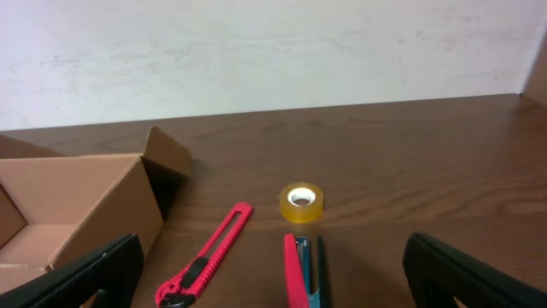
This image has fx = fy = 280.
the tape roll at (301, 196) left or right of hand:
right
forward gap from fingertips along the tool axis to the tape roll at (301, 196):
9.1 in
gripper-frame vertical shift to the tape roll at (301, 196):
down by 5.0 in
